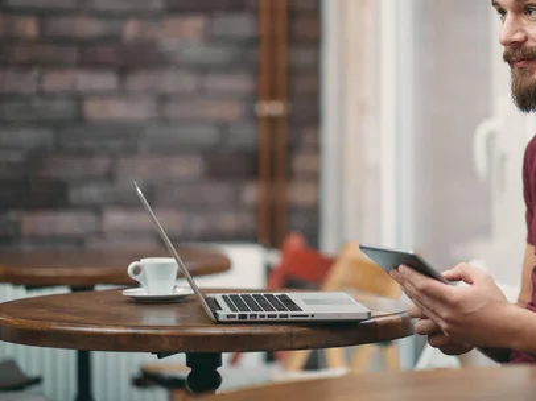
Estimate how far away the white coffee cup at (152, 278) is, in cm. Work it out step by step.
Endpoints: (127, 272), (177, 272)
True span ≈ 9.1 cm
Span in pixels = 177 − 127 = 50 px
Focal length ≈ 1910 px
Distance = focal length × true span / span in pixels = 1910 × 9.1 / 50 = 347.6 cm
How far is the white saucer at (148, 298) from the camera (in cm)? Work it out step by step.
Endpoints: (123, 296), (193, 293)
True span ≈ 12.4 cm
Span in pixels = √((193 − 123)² + (296 − 293)²) = 70 px
Distance = focal length × true span / span in pixels = 1910 × 12.4 / 70 = 338.3 cm
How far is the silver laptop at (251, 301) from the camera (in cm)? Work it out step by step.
Endpoints: (135, 192), (370, 315)
True span ≈ 43.8 cm
Span in pixels = √((370 − 135)² + (315 − 192)²) = 265 px
Distance = focal length × true span / span in pixels = 1910 × 43.8 / 265 = 315.7 cm
